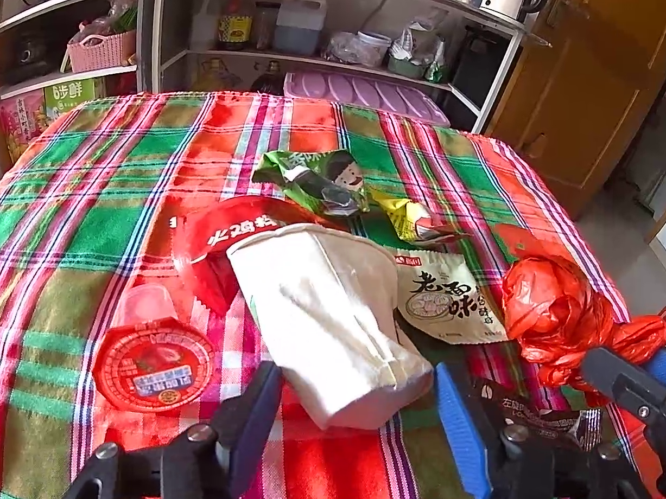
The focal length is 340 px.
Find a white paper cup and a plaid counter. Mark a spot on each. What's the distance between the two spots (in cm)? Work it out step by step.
White paper cup: at (329, 320), depth ≈ 11.6 cm
Plaid counter: at (90, 190), depth ≈ 17.6 cm
Gap in the image plane ≈ 19.6 cm
Depth gap = 17.6 − 11.6 = 6.0 cm
Total distance = √(gap in the image plane² + depth gap²) = √(19.6² + 6.0²) = 20.5 cm
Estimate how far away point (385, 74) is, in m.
1.000
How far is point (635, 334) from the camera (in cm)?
11.6
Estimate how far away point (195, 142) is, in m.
0.232
